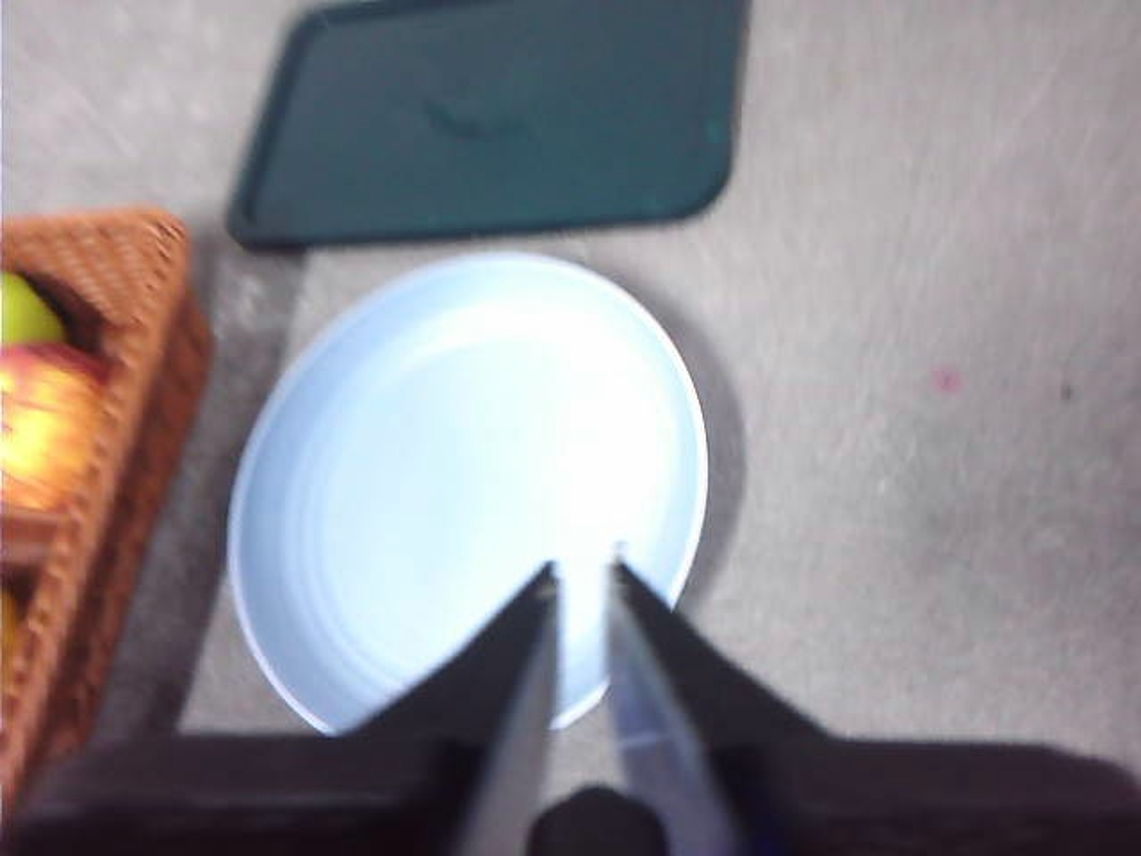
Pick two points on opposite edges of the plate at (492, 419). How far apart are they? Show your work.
Real size ≈ 19.4 cm
Edge pixels: (234, 497), (705, 485)
Size in pixels = sqrt((705 - 234)^2 + (497 - 485)^2) = 471 px
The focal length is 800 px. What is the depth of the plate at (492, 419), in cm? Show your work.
Distance from the camera = focal length * real size / size in pixels = 800 * 19.4 / 471 = 33.0 cm
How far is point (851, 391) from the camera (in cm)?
29.9
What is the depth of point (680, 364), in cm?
29.9
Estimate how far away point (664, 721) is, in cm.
8.9
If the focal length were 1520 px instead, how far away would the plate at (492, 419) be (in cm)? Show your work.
Distance from the camera = focal length * real size / size in pixels = 1520 * 19.4 / 471 = 62.6 cm
